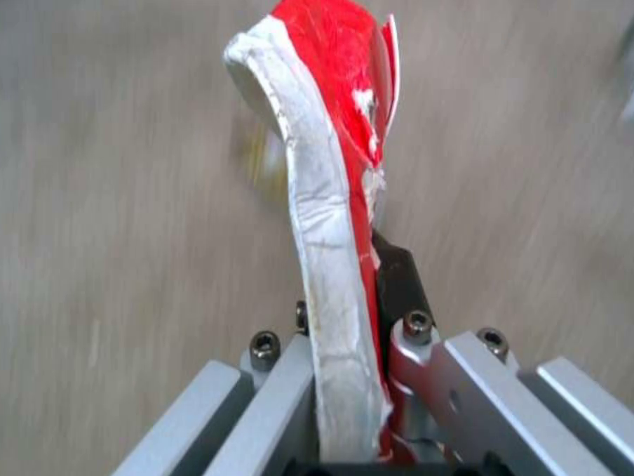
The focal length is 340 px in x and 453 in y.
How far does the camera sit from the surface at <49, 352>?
30.3 cm.
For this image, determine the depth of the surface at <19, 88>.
49.6 cm.
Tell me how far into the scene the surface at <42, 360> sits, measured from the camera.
30.0 cm.
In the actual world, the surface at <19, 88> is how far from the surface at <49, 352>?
36.1 cm.
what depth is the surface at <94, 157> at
42.9 cm.
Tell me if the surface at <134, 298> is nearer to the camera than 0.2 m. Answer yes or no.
No.
